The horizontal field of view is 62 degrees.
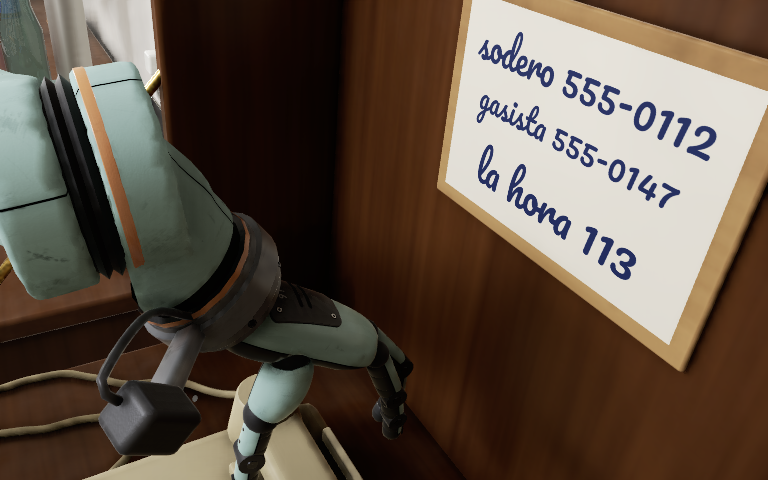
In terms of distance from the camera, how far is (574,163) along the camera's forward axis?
0.323m

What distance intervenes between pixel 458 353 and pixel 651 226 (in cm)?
20.3

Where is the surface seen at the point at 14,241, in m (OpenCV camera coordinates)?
(-0.114, 0.000, 0.197)

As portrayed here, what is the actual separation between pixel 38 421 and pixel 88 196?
37.7 centimetres

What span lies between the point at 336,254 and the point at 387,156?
152 mm

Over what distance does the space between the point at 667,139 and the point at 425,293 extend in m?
0.243

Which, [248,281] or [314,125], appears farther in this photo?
[314,125]

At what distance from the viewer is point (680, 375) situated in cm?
29.9

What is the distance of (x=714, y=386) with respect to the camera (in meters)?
0.284

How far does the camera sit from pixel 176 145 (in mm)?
488

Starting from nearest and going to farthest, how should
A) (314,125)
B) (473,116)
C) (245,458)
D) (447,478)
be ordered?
(245,458)
(473,116)
(447,478)
(314,125)

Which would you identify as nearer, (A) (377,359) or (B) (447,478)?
(A) (377,359)

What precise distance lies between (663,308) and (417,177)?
21.1cm

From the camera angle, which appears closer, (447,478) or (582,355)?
(582,355)

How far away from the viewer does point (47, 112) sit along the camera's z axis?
206mm

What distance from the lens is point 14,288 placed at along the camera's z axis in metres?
0.766

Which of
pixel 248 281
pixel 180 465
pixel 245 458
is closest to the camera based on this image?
pixel 248 281

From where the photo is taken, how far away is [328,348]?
12.01 inches

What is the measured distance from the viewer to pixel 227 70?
480 mm

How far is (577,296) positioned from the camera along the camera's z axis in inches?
13.64

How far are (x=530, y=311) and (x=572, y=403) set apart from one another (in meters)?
0.057

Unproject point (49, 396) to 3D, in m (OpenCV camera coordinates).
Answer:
(-0.273, 0.128, 0.524)

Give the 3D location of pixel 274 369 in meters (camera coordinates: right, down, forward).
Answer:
(-0.051, 0.061, 0.300)
